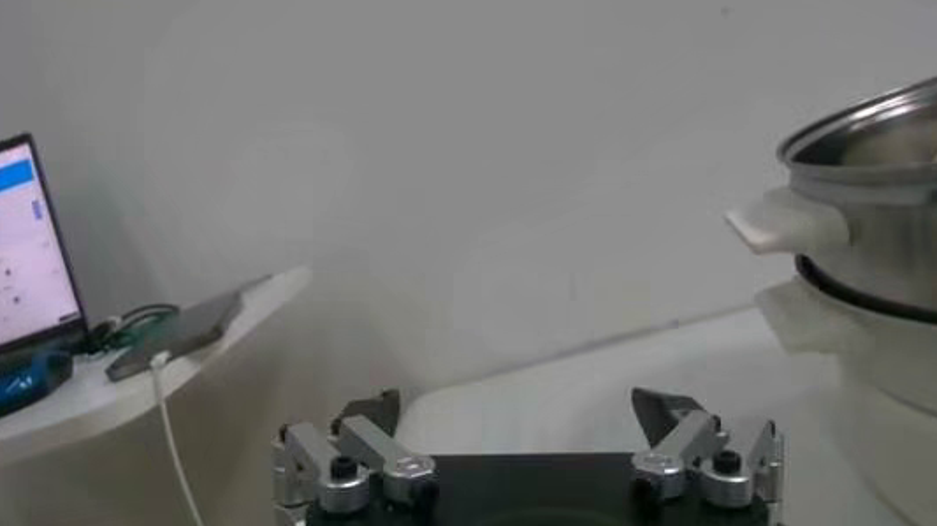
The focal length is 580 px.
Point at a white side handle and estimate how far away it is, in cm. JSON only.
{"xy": [784, 224], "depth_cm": 30.4}
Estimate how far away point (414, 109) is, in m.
0.66
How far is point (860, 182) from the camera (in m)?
0.27
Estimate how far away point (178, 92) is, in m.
0.70
